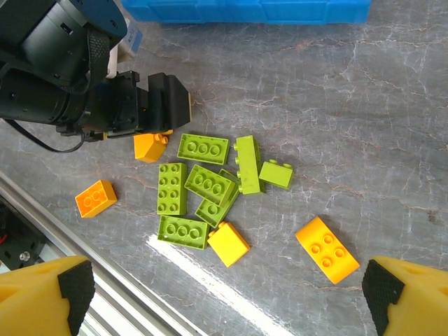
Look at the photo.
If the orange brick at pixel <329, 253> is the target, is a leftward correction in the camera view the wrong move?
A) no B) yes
B) yes
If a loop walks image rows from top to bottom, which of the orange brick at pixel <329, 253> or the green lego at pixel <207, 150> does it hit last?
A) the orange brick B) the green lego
A) the orange brick
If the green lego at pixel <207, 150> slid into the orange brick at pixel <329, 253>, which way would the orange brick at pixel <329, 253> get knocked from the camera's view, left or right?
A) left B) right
B) right
